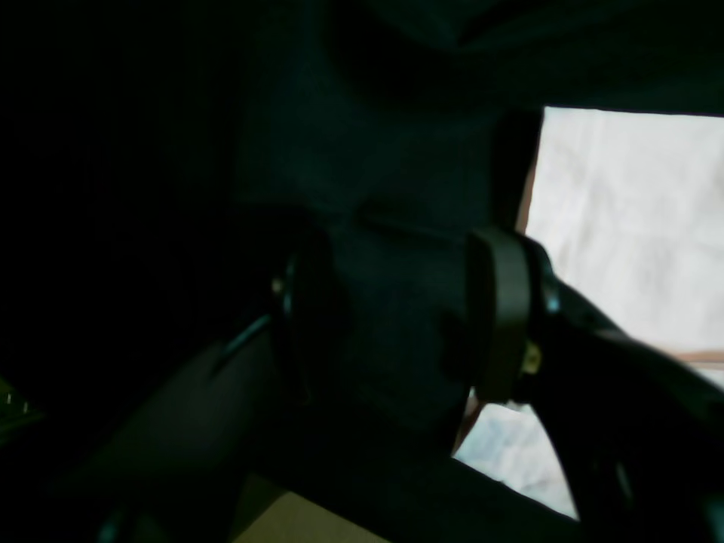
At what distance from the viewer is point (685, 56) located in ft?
0.561

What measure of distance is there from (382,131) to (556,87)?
3.70 inches

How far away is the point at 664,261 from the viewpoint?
17.2 cm

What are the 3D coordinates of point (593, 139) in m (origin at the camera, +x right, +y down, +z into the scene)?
(0.110, -0.063, 0.183)

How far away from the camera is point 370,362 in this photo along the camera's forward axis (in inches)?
9.72

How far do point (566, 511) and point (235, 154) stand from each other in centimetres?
26.6

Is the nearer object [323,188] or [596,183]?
[596,183]

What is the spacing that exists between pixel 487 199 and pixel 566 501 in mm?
158

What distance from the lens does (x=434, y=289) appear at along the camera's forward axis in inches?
8.93

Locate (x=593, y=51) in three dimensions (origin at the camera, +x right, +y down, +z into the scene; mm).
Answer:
(113, -108, 189)

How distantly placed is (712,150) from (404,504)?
0.792 ft

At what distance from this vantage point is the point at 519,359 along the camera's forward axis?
0.084m

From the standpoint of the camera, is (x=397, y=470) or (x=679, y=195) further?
(x=397, y=470)

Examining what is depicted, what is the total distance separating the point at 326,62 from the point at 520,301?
19.8 cm

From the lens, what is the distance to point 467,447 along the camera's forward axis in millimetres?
212

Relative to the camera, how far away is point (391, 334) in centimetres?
24.0

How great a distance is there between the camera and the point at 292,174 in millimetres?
251

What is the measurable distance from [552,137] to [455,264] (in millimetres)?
80

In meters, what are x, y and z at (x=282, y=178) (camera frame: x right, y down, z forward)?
(-0.047, -0.056, 0.253)

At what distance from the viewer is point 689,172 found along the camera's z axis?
16.7cm

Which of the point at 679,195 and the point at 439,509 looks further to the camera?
the point at 439,509
